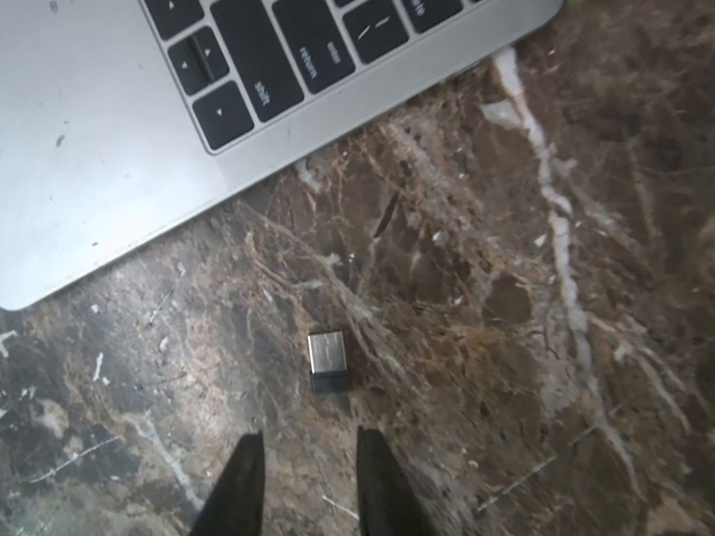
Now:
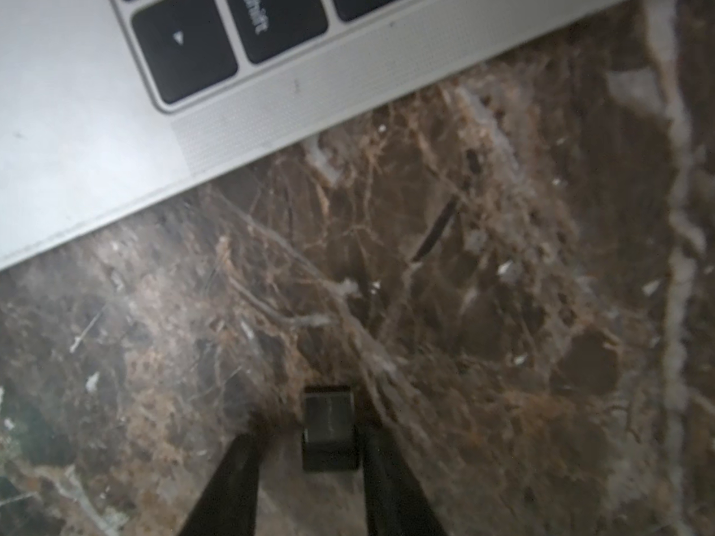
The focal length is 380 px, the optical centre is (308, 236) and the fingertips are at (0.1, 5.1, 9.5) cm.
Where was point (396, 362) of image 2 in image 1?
[371, 310]
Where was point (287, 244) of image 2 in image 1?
[291, 233]
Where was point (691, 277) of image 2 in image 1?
[567, 231]
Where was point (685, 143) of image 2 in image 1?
[541, 143]
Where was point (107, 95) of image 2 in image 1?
[178, 149]
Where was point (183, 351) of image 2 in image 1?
[225, 315]
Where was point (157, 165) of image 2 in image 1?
[208, 185]
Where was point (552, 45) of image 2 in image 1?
[444, 93]
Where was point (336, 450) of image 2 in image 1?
[335, 375]
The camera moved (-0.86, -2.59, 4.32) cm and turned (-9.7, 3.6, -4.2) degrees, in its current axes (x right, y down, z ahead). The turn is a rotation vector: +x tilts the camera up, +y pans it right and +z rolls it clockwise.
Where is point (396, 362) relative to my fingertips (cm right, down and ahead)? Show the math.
Same point in image 1: (371, 310)
Lens distortion: small
With the camera's turn undone = (371, 310) rotated by (9.7, -3.6, 4.2) degrees = (343, 248)
Shift in y = 248 − 362 = -114 px
Pixels from centre = 248 − 236 = 12 px
Depth = (focal length × move down − pixels from centre × move ahead) / shift = (380 × (-2.59) − 12 × 4.32) / (-114) = (-984.2 − 51.84) / (-114) = -1036.04 / (-114) = 9.1 cm
Right of the camera ≈ 2.1 cm
Down from the camera ≈ 2.8 cm
From the fingertips = (right, down, depth) − fingertips = (2.1, 2.8, 9.1) − (0.1, 5.1, 9.5) = (2.0, -2.3, -0.4) cm
If I closed now, would that point be between the fingertips? no
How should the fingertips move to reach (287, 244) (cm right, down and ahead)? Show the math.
Same point in image 1: (291, 233)
Lens distortion: small
With the camera's turn undone = (291, 233) rotated by (9.7, -3.6, 4.2) degrees = (269, 166)
Shift in y = 166 − 244 = -78 px
Pixels from centre = 166 − 236 = -70 px
Depth = (focal length × move down − pixels from centre × move ahead) / shift = (380 × (-2.59) − (-70) × 4.32) / (-78) = (-984.2 − (-302.4)) / (-78) = -681.8 / (-78) = 8.7 cm
Right of the camera = (x − centre x) × depth / focal length = (287 − 308) × 8.7 / 380 = -0.5 cm
Down from the camera = (y − centre y) × depth / focal length = (244 − 236) × 8.7 / 380 = 0.2 cm
From the fingertips = (right, down, depth) − fingertips = (-0.5, 0.2, 8.7) − (0.1, 5.1, 9.5) = (-0.6, -4.9, -0.8) cm
If I closed now, would that point be between the fingertips? no
